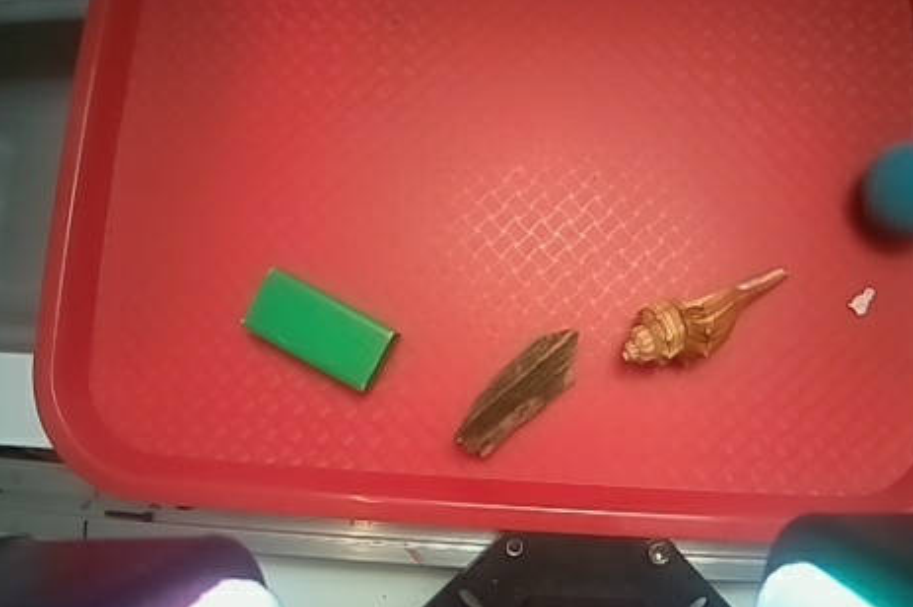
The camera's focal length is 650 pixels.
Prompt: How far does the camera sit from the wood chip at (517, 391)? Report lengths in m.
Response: 0.265m

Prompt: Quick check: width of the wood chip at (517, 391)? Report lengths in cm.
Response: 2.3cm

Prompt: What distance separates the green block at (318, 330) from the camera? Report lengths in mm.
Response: 270mm

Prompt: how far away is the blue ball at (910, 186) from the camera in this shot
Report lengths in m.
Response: 0.263m

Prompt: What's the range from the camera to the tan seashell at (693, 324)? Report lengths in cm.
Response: 26.7cm

